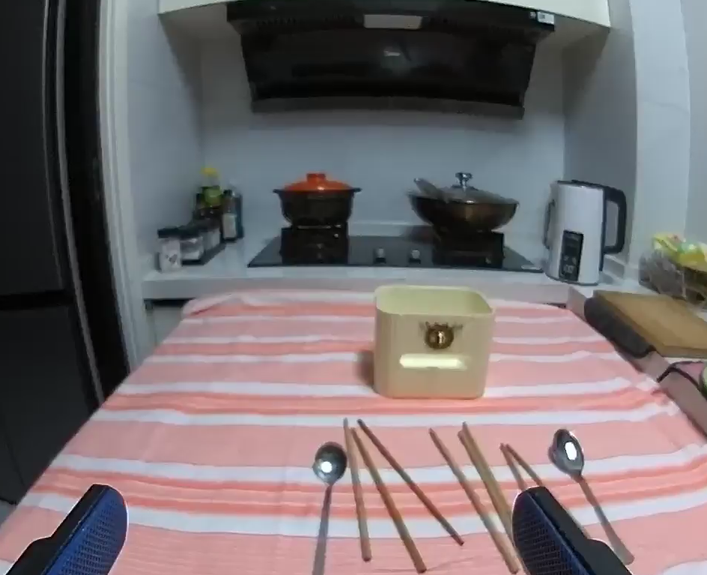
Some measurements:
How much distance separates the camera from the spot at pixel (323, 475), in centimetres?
Approximately 45.8 centimetres
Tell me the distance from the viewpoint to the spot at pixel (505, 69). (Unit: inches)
Approximately 50.4 inches
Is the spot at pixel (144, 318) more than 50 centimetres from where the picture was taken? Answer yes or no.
Yes
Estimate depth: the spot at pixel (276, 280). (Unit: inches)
Approximately 40.8 inches
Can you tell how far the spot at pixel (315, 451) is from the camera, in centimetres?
Approximately 50.0 centimetres
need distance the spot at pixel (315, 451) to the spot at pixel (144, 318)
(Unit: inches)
Approximately 28.9 inches
